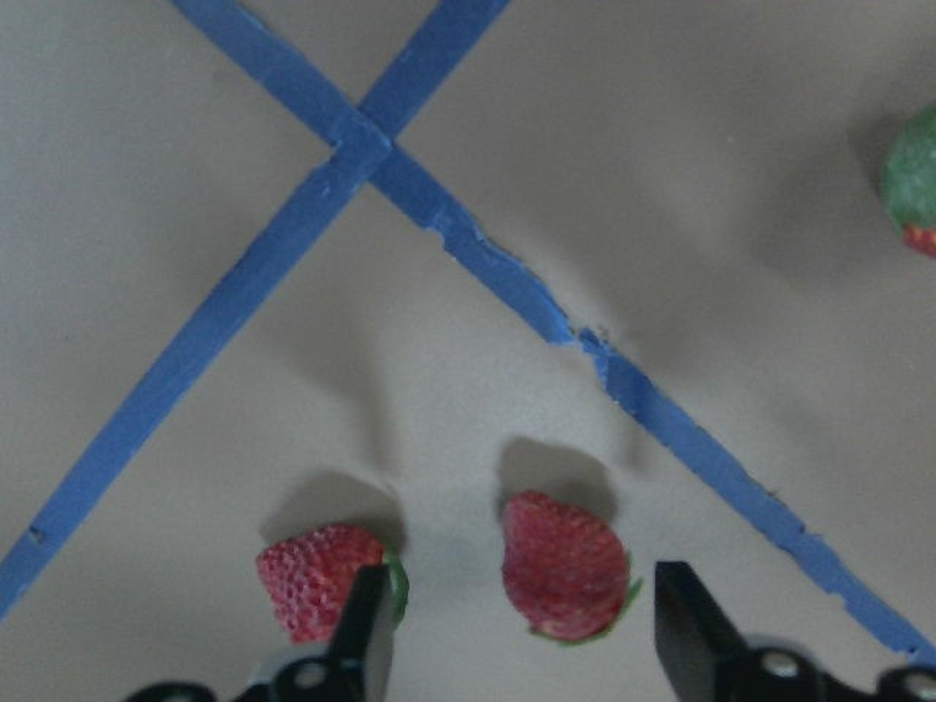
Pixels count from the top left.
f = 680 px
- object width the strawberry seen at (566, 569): 30 mm
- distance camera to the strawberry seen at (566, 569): 157 mm
